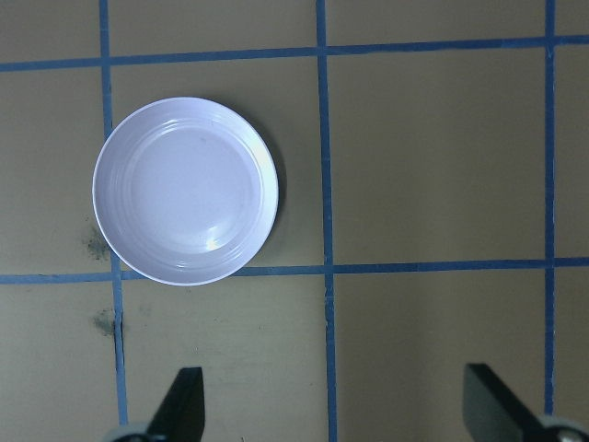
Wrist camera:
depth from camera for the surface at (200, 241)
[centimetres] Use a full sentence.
Looking through the camera, the surface at (200, 241) is about 47.8cm away.
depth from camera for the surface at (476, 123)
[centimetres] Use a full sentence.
Looking through the camera, the surface at (476, 123) is about 46.4cm away.
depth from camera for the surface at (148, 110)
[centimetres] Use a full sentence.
Looking through the camera, the surface at (148, 110) is about 45.2cm away.
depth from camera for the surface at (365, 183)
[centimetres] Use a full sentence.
Looking through the camera, the surface at (365, 183) is about 47.1cm away.
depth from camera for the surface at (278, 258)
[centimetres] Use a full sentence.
Looking through the camera, the surface at (278, 258) is about 47.9cm away.
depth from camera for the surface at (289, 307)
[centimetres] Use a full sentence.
Looking through the camera, the surface at (289, 307) is about 48.0cm away.
